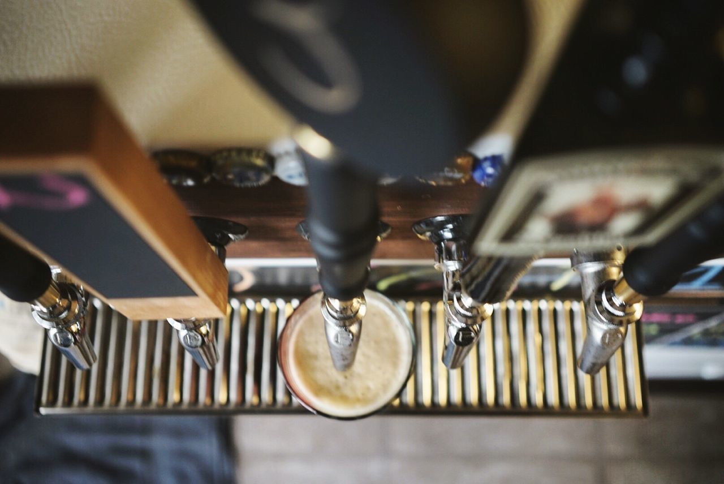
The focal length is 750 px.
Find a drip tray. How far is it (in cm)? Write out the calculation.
Pixel: (257, 380)
Opposite edges: (44, 367), (639, 363)
Apparent size = sqrt((639 - 44)^2 + (367 - 363)^2) = 595 px
True size: about 47.8 cm
Depth = focal length * true size / apparent size = 750 * 47.8 / 595 = 60.3 cm
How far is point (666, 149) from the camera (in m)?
0.26
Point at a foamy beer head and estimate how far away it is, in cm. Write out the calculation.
Pixel: (366, 369)
Opposite edges: (281, 370), (413, 348)
Apparent size = sqrt((413 - 281)^2 + (370 - 348)^2) = 134 px
True size: about 9.5 cm
Depth = focal length * true size / apparent size = 750 * 9.5 / 134 = 53.2 cm
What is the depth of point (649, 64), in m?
0.26
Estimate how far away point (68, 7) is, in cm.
36.8
